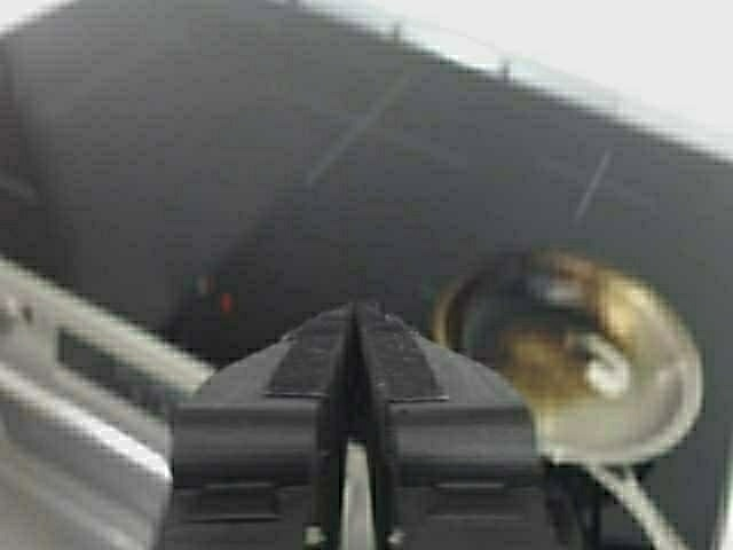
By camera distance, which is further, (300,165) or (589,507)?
(300,165)

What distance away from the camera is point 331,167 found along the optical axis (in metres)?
0.748

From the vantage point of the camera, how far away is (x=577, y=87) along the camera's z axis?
35.22 inches

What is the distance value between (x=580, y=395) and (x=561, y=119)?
388 millimetres

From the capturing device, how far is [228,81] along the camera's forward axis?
82.1 cm

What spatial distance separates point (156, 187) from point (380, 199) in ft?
0.678

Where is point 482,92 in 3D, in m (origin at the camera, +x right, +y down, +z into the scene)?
(0.132, -0.241, 0.888)

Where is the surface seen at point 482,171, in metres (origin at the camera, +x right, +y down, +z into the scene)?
(0.116, -0.132, 0.783)

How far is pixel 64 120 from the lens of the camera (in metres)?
0.735

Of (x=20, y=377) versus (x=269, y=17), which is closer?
(x=20, y=377)

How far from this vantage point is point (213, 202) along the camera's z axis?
68.7 centimetres

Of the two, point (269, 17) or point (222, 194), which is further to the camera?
point (269, 17)

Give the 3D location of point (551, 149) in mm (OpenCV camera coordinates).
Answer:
(198, -163, 830)

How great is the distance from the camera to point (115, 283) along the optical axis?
0.607m

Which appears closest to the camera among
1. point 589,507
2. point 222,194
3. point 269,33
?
point 589,507

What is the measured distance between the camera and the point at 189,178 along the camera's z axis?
0.705 metres

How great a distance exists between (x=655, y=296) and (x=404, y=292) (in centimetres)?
23.4

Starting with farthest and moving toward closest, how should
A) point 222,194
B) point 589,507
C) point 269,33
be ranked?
point 269,33 → point 222,194 → point 589,507

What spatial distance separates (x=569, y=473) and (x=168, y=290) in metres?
0.339

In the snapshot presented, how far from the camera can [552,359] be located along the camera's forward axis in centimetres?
63.8

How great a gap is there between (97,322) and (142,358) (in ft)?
0.161

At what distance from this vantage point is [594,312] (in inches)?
26.49

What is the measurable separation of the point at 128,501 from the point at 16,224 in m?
0.252
